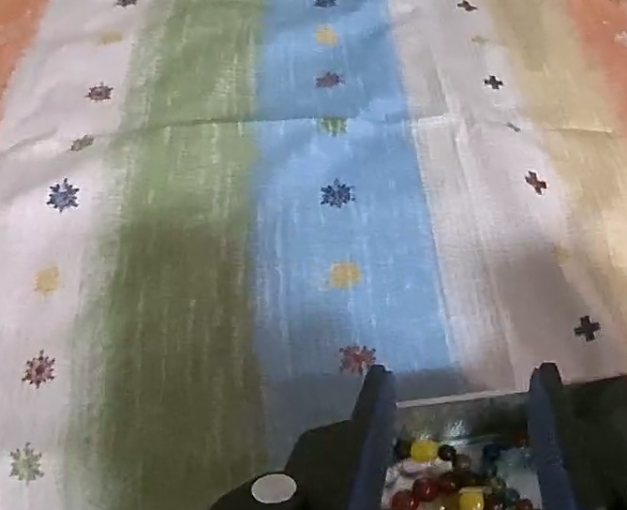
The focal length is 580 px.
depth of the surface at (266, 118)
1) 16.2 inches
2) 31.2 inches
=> 1)
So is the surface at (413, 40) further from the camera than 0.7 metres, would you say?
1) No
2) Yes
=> 1)
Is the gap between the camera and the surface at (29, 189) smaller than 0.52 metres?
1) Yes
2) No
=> 1)
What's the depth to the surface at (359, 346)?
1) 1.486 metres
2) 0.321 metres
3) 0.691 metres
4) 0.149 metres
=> 2)
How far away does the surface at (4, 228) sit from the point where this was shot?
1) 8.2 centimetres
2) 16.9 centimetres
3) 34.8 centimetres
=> 3)
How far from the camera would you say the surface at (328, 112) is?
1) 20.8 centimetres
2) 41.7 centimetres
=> 2)
